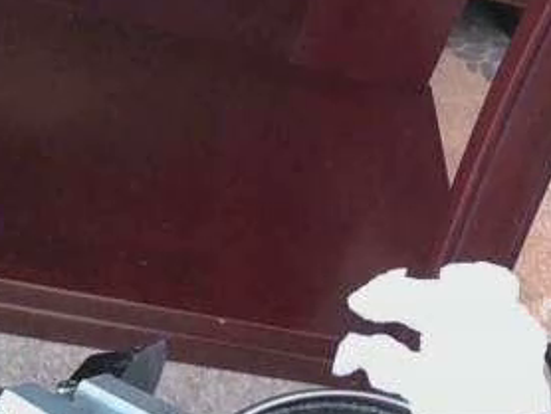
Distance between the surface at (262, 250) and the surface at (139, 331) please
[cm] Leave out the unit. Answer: 14.0
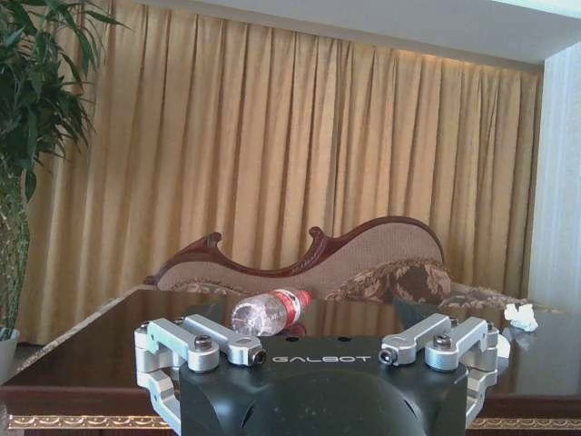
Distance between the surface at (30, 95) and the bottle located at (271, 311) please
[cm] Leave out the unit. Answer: 172.4
